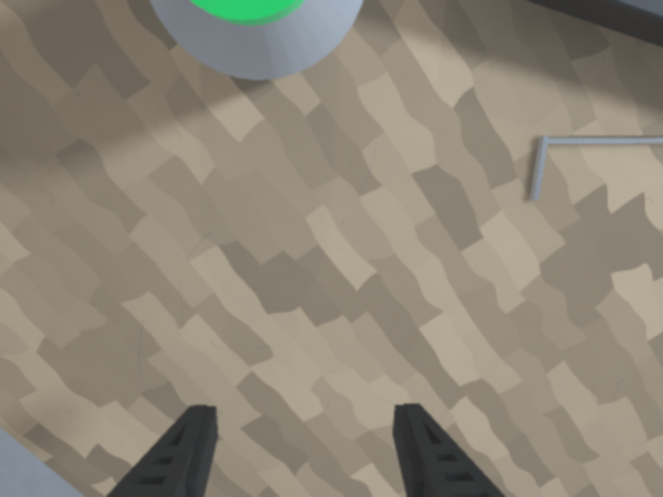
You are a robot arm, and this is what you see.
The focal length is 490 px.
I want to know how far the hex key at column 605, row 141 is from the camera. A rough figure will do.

199 mm

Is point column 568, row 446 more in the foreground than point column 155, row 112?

No

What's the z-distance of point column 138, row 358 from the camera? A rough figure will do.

223 mm

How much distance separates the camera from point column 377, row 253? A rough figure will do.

213 mm

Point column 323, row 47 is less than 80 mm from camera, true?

No

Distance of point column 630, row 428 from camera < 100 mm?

No

